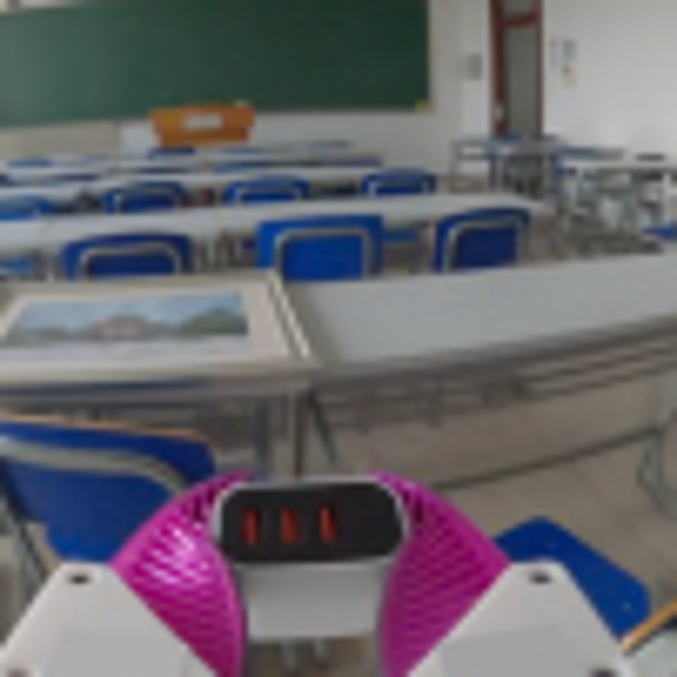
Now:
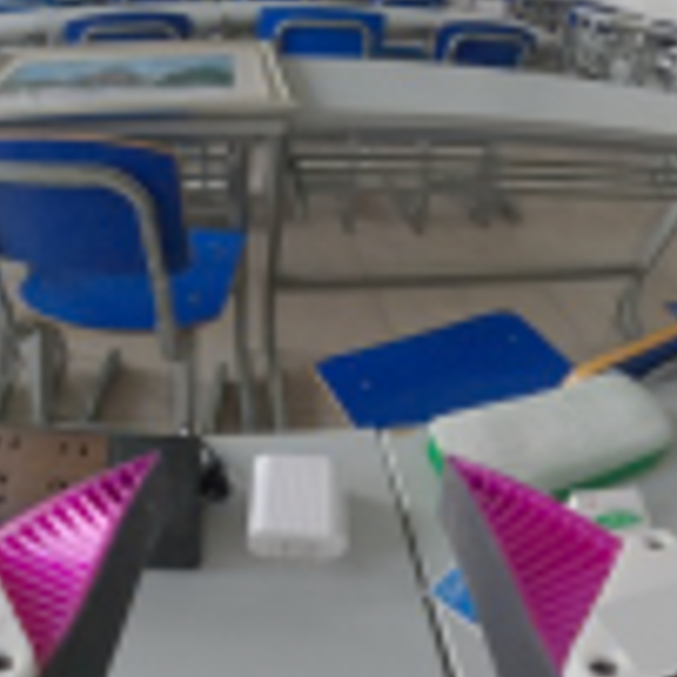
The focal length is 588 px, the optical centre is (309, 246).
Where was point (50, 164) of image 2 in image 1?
[77, 451]
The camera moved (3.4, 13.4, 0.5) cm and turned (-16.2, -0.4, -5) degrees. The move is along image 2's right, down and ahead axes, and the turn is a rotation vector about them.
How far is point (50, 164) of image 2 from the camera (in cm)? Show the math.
Match in image 1: (77, 451)
Lens distortion: too large to triangulate
Estimated depth ≈ 67.0 cm
